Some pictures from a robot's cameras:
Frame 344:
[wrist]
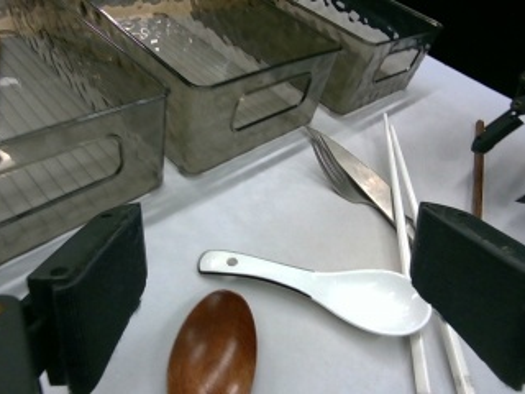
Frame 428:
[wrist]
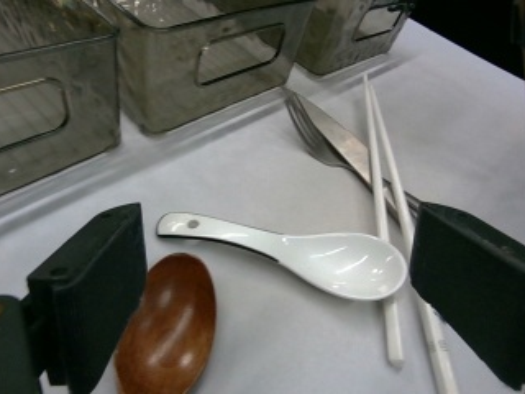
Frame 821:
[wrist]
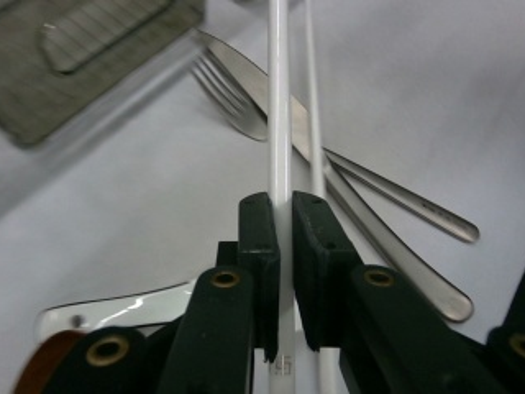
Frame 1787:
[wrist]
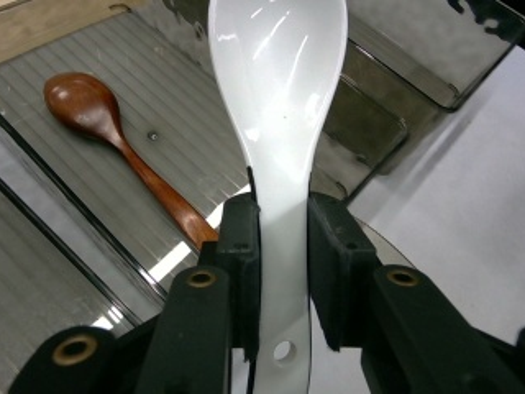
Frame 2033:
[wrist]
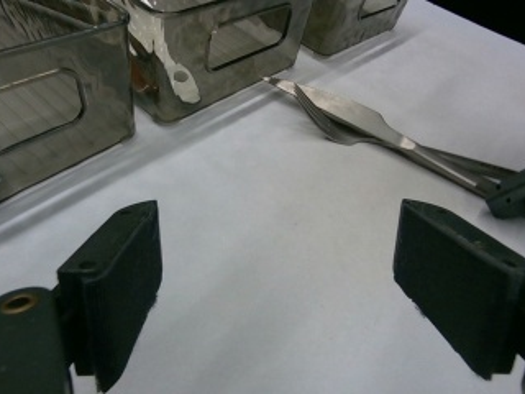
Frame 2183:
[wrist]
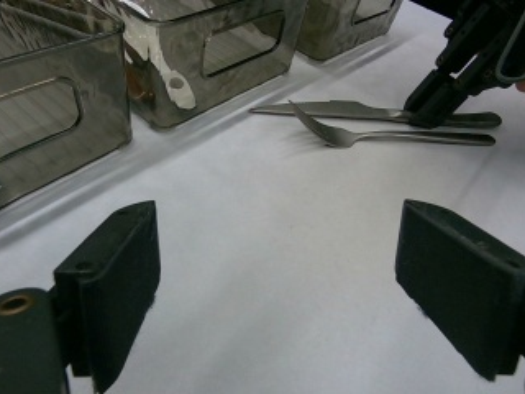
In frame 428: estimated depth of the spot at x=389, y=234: 23.7 cm.
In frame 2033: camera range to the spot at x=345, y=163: 25.2 cm.
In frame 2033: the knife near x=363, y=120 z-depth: 28.0 cm.
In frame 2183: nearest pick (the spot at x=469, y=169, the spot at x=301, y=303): The spot at x=301, y=303.
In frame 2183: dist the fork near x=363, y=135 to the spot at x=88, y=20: 20.3 cm.
